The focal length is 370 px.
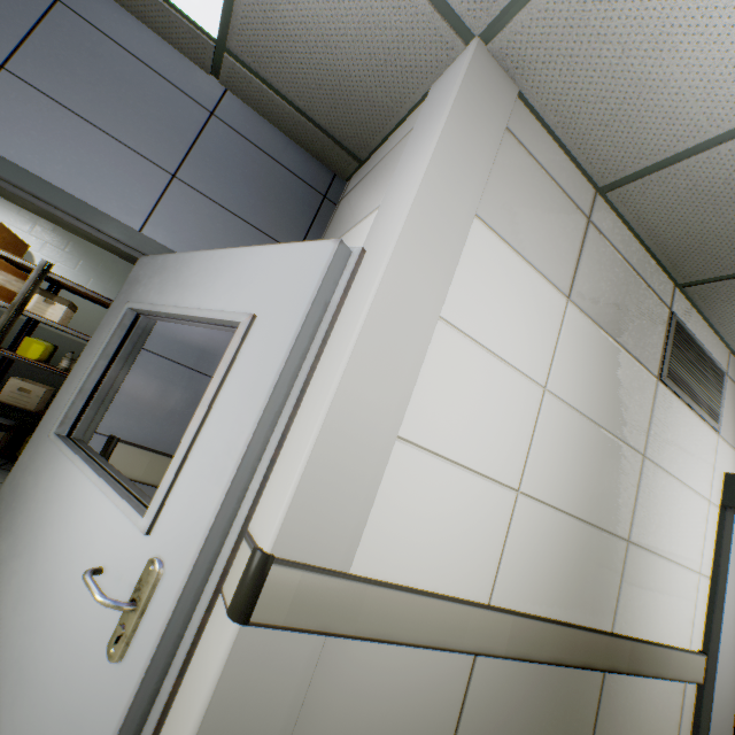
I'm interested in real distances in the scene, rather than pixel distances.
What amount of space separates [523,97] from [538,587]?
7.48 ft

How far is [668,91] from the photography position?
150 cm

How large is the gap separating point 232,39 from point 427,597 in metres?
2.83

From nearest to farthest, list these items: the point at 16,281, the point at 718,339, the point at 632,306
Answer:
1. the point at 632,306
2. the point at 718,339
3. the point at 16,281

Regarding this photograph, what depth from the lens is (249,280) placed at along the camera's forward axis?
1.25 meters

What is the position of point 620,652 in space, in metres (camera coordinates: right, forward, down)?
(1.31, 1.90, 1.48)

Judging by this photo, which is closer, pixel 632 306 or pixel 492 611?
pixel 492 611

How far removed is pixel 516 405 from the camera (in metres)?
1.65

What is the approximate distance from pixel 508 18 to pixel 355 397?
64.6 inches

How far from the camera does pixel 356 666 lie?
1221 millimetres

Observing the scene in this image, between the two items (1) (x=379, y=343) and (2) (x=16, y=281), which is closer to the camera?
(1) (x=379, y=343)

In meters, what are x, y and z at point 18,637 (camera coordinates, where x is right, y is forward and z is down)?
(-1.04, 1.10, 0.81)

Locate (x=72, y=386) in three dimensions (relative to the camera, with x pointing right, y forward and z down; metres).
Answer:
(-1.36, 1.69, 0.09)

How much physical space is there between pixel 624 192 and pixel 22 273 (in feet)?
19.2

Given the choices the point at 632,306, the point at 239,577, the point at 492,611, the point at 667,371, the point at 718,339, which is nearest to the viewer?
the point at 239,577

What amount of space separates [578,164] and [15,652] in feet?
9.83

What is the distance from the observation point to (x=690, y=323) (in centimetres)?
258

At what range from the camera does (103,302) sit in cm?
483

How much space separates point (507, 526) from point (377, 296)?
1.14m

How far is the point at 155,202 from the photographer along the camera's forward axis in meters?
2.08

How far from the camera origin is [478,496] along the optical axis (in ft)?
4.99

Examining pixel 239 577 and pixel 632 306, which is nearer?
pixel 239 577

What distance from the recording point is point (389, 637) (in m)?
1.23
